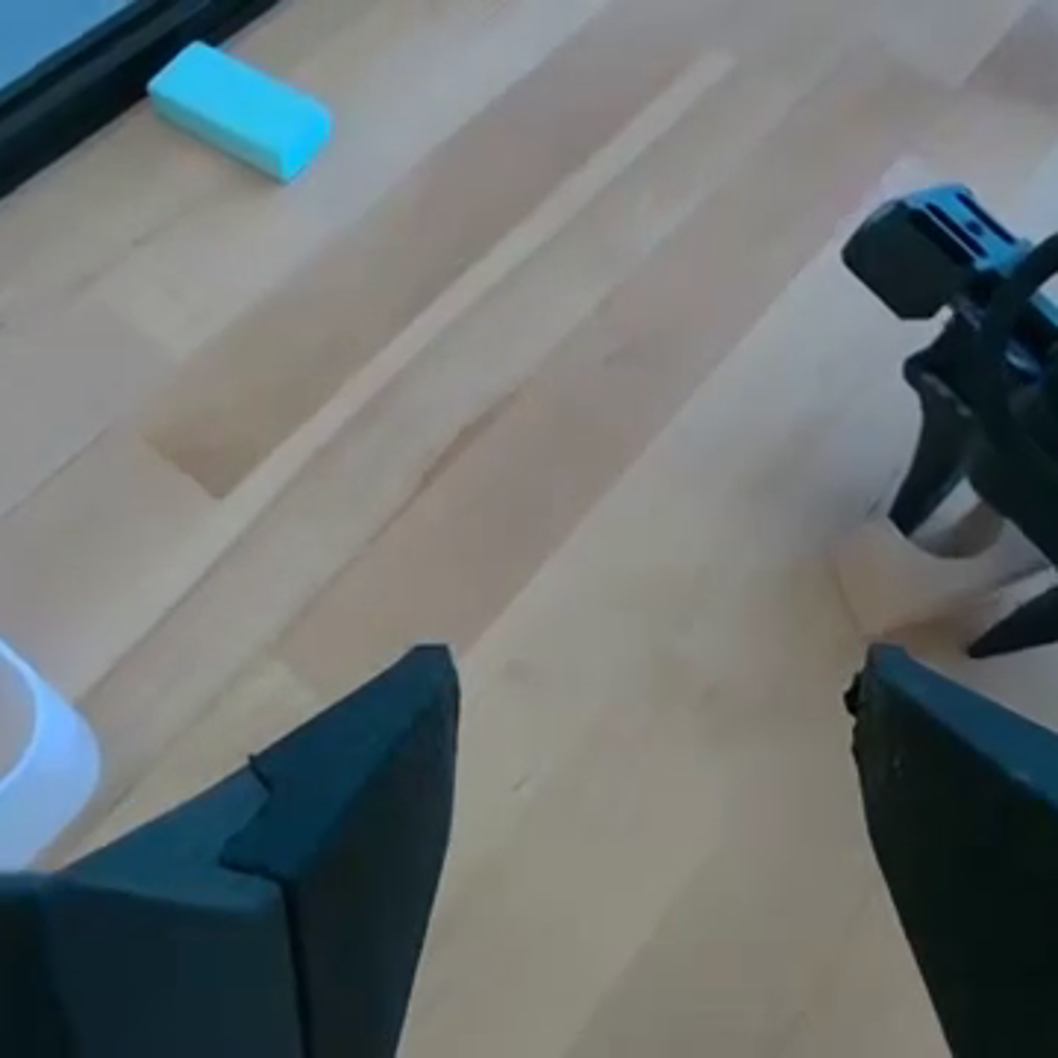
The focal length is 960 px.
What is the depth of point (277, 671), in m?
0.283
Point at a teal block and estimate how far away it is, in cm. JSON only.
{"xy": [216, 98], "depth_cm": 35.5}
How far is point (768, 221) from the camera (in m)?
0.380
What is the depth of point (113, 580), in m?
0.288
